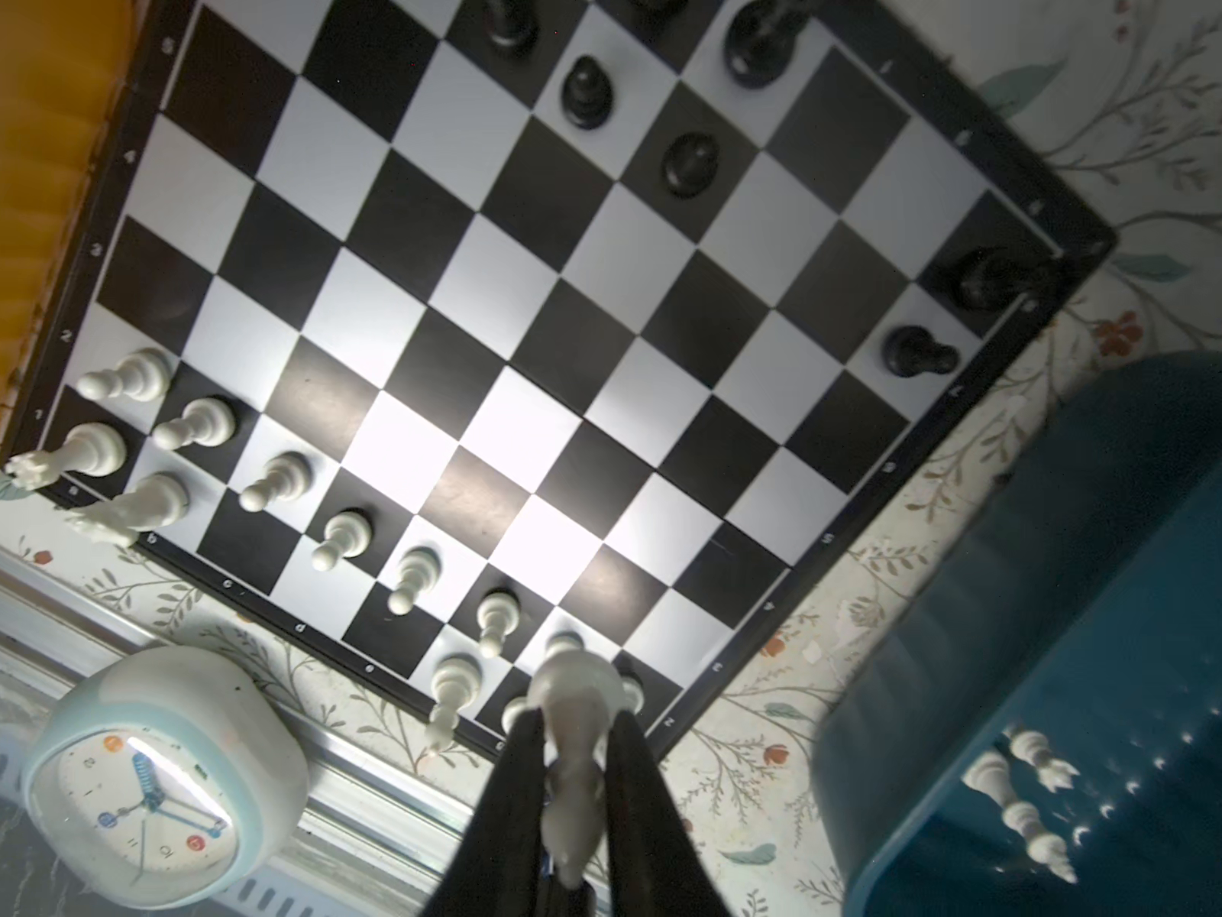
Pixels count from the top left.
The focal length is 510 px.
(1) x, y, z in centimeters of the black square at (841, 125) relative to the camera (x right, y down, z forward)?
Solution: [7.9, -9.0, 15.4]
(2) Give the position of the pawn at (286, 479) in the camera frame (x right, y down, z forward), in centimeters.
Solution: [-10.3, 1.1, 18.0]
(3) how far is the slim white chessman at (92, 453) from the camera along each axis (x right, y down, z forward)? give three numbers in centimeters.
Solution: [-16.9, 0.2, 17.9]
